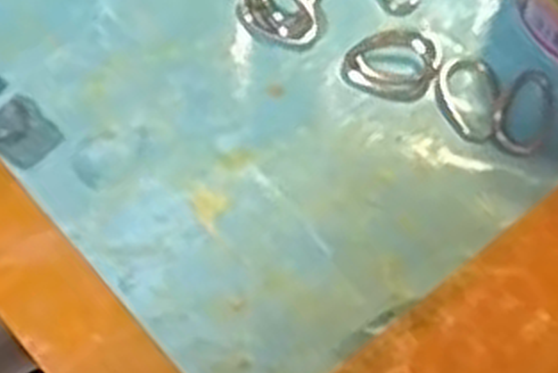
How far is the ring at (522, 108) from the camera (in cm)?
37.5
